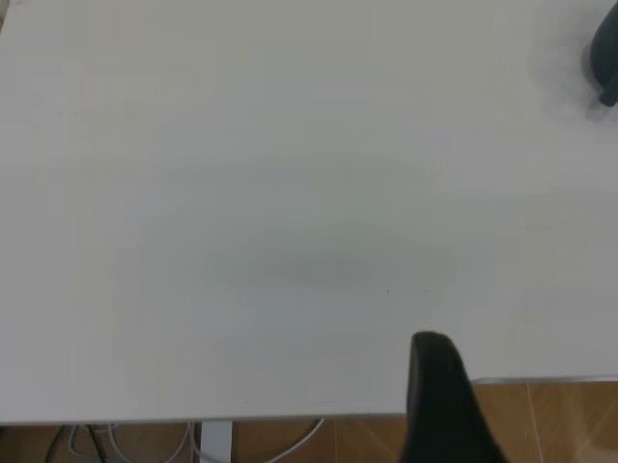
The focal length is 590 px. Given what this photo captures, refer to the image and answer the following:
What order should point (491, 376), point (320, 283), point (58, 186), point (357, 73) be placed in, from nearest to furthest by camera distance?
point (491, 376) → point (320, 283) → point (58, 186) → point (357, 73)

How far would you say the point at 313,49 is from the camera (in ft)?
1.830

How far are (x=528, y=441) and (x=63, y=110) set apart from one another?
0.992 m

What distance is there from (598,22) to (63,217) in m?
0.518

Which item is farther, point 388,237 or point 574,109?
point 574,109

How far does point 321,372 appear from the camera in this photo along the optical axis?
0.434m

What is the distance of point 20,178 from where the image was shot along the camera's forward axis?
1.644 feet

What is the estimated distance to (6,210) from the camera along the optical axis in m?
0.488

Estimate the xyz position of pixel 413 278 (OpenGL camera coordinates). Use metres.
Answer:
(0.077, -0.031, -0.464)

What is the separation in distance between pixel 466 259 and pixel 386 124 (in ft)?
0.464

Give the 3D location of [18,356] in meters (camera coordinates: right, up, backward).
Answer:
(-0.218, -0.087, -0.439)

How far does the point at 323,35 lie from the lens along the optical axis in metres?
0.565

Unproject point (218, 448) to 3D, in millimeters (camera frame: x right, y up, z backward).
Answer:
(-177, -385, -1090)

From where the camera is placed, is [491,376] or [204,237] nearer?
[491,376]

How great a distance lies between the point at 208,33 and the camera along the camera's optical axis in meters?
0.566

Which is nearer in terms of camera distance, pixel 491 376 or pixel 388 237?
pixel 491 376

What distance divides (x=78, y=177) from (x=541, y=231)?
0.384 meters

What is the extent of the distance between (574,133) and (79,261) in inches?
16.83

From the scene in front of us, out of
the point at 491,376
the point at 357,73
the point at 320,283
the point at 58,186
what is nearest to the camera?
the point at 491,376

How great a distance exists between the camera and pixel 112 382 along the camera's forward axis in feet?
1.417

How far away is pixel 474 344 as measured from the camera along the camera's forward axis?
442mm

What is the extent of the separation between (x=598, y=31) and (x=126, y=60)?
16.65 inches

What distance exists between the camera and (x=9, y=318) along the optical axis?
451 millimetres
